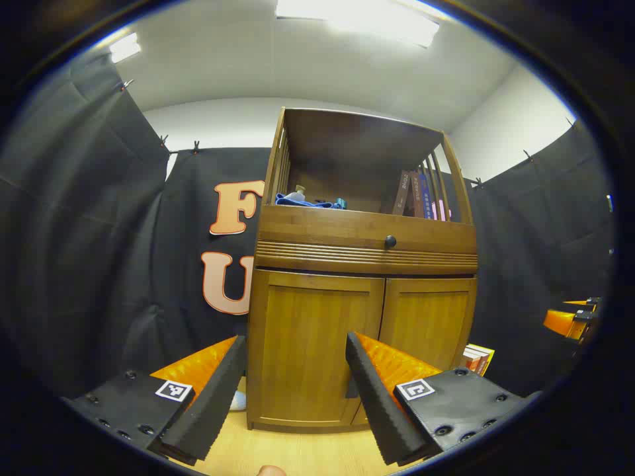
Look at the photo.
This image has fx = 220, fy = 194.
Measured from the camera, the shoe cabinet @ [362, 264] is 0.42 metres away.
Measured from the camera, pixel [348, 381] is 0.37 metres away.
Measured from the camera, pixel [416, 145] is 0.70 metres away.
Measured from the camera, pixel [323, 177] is 0.89 metres away.
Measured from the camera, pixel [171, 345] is 0.72 metres away.
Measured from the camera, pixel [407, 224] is 0.45 metres away.
